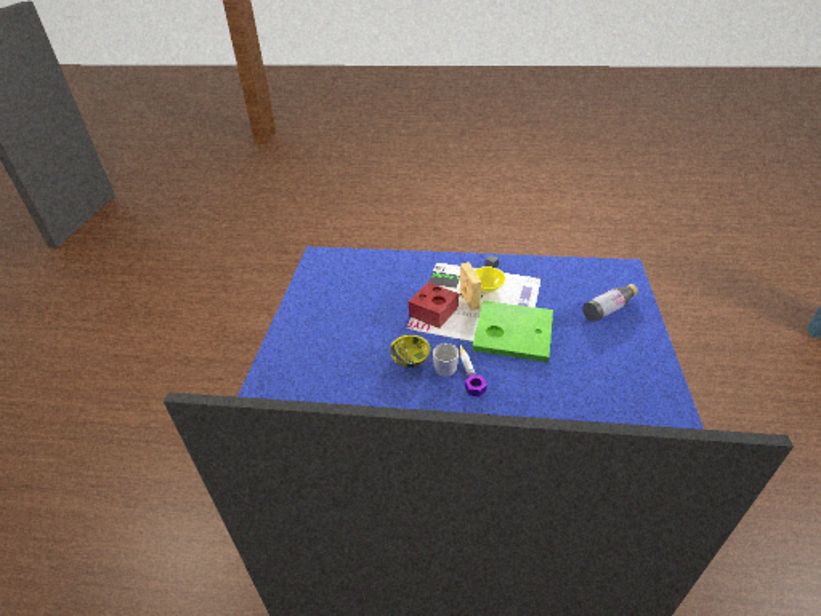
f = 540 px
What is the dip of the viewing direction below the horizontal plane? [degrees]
40 degrees.

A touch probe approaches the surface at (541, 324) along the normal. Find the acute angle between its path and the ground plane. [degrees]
89 degrees.

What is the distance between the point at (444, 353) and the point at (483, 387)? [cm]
12.2cm.

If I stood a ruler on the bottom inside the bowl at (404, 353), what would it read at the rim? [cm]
2.5cm.

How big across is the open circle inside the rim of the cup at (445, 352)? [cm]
5.1cm.

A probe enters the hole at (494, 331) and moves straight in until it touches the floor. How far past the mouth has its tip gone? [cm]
1.1cm.

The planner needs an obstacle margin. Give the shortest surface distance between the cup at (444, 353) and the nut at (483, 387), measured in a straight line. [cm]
4.0cm.

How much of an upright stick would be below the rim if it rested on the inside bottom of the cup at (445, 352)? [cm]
4.5cm.

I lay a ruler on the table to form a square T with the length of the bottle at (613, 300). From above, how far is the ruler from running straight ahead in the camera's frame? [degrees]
33 degrees.

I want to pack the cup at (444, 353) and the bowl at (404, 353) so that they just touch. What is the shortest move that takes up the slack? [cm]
1.0cm.

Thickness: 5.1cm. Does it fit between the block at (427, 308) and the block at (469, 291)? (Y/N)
N.

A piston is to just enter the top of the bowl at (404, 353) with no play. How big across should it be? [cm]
8.0cm.

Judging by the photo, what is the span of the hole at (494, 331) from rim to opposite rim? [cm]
4.1cm.

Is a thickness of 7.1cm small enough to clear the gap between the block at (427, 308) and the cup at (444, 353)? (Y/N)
Y.

